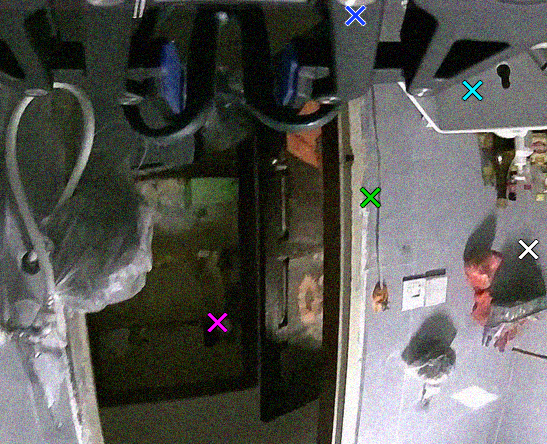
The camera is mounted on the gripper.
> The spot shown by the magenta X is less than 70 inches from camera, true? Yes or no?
No
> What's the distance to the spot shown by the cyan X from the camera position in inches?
Approx. 10 inches
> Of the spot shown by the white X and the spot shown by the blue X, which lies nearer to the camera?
The spot shown by the blue X
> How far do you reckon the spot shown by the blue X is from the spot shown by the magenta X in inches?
Approx. 95 inches
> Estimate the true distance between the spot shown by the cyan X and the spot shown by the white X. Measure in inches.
Approx. 56 inches
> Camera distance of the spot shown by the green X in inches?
Approx. 45 inches
